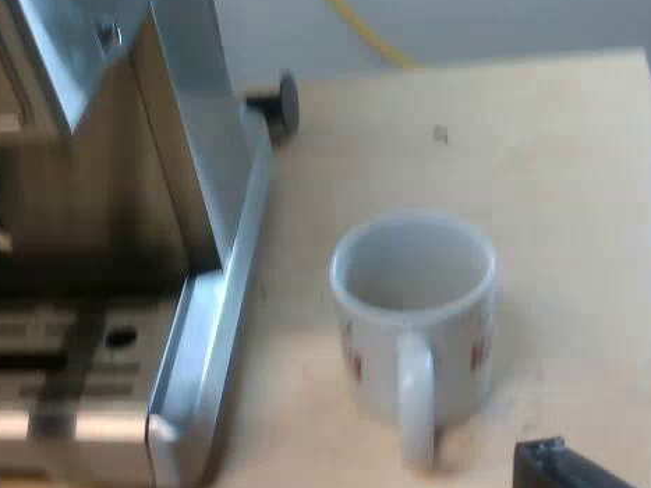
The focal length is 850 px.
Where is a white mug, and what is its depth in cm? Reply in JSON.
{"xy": [413, 321], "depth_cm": 40.3}
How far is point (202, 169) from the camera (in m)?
0.485
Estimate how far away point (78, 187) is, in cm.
48.5
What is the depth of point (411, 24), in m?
0.912
